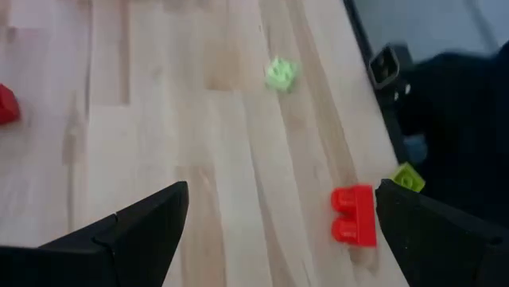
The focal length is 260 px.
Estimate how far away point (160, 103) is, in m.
0.30
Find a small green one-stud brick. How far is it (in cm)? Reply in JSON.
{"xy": [281, 71], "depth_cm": 32.0}
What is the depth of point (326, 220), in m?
0.29
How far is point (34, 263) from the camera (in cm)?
4.2
